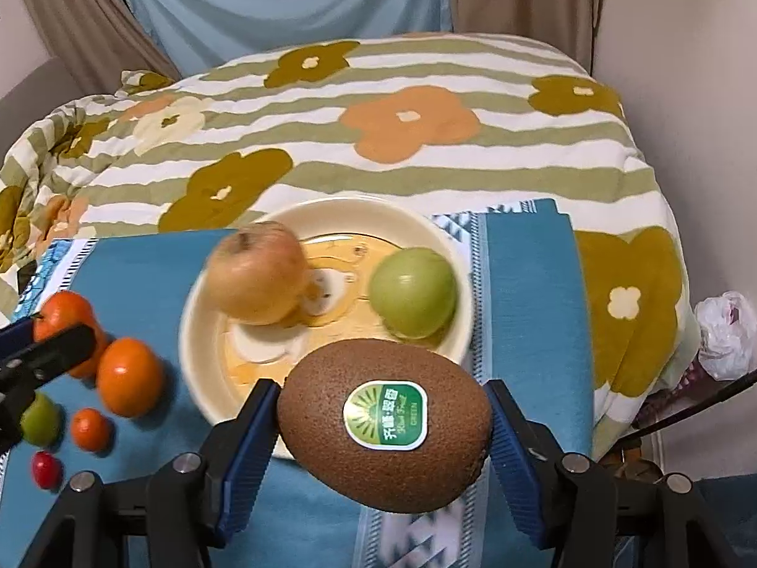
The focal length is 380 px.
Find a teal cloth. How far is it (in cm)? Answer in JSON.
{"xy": [532, 302], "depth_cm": 24.8}
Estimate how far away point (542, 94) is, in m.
0.726
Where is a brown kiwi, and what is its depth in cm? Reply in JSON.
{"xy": [384, 426], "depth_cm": 8.8}
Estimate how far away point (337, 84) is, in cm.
86.2
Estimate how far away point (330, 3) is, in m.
1.136
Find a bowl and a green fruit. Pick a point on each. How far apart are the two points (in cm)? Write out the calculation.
Bowl: pixel (443, 240), depth: about 25.5 cm
Green fruit: pixel (413, 291), depth: about 21.8 cm
Offset across the image: about 4.2 cm
Depth offset = 25.5 - 21.8 = 3.7 cm
Total distance = sqrt(offset across the image^2 + depth offset^2) = sqrt(4.2^2 + 3.7^2) = 5.6 cm
